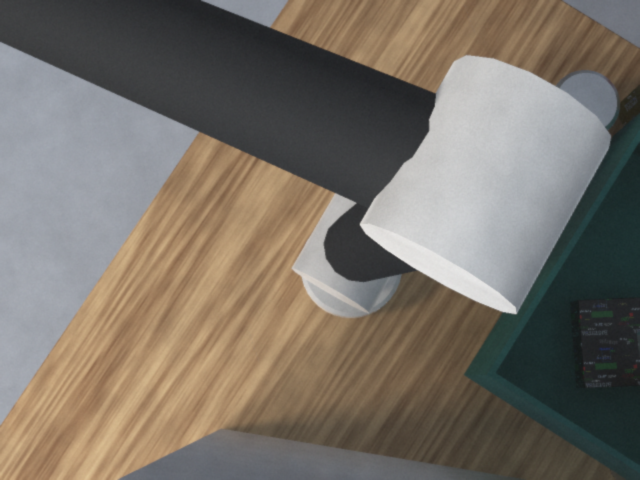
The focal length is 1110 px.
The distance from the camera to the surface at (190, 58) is 0.52 m.
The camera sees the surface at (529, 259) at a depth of 0.47 m.
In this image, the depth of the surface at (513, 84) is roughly 0.46 m.
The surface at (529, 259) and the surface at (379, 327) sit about 0.69 m from each other.
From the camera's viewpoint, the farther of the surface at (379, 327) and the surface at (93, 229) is the surface at (93, 229).
